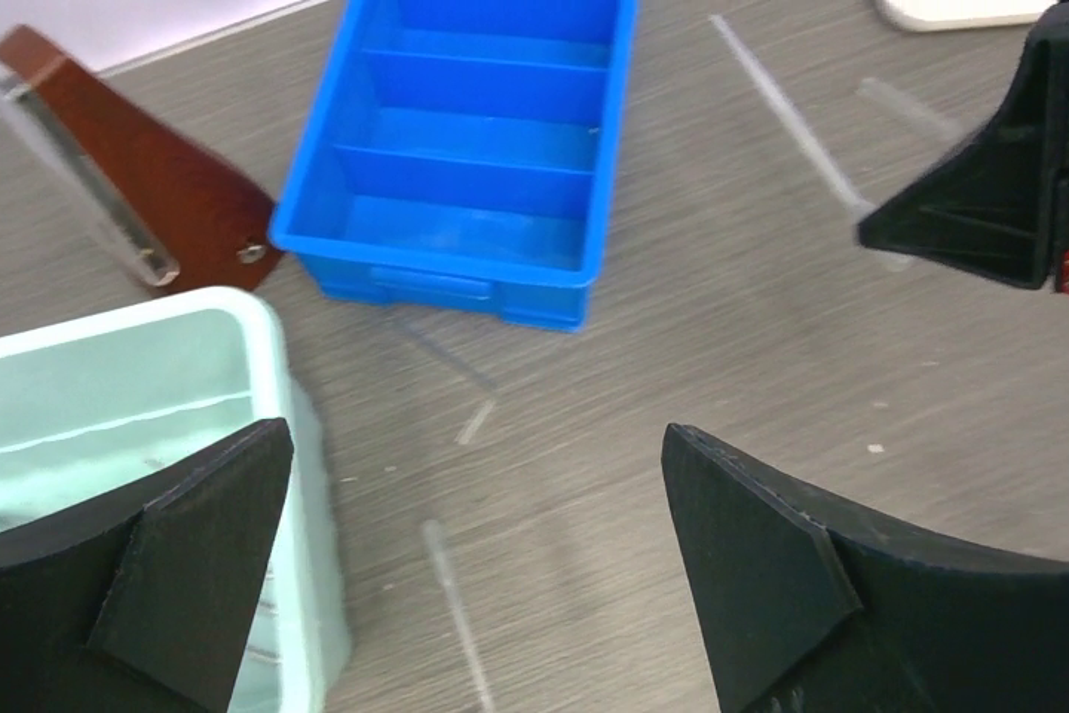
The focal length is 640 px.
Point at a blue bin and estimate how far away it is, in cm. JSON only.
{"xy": [444, 211], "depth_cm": 47.5}
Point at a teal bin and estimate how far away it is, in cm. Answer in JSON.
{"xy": [11, 424], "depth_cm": 37.5}
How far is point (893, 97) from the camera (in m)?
0.479
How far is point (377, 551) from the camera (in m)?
0.403
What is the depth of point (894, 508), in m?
0.385
